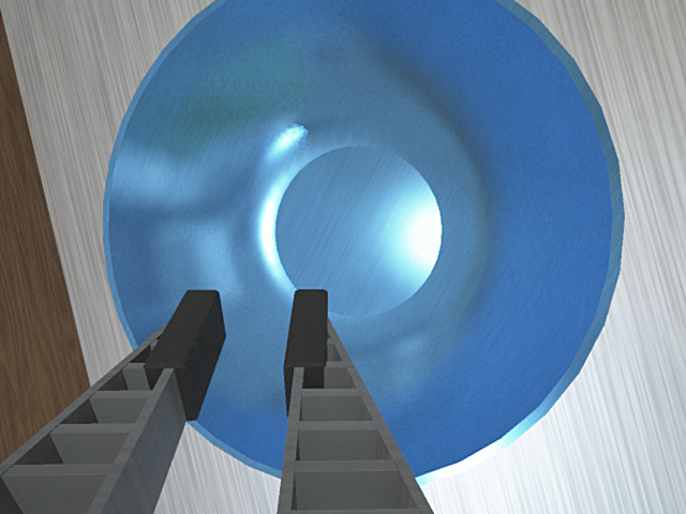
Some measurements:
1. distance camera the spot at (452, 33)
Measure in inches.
~6 in
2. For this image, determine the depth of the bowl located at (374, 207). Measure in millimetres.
~183 mm
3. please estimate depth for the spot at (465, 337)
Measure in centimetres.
~16 cm
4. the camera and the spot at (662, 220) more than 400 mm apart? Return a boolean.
false
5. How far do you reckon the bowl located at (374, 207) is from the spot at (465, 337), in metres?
~0.07 m
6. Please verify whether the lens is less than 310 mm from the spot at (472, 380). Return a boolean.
true
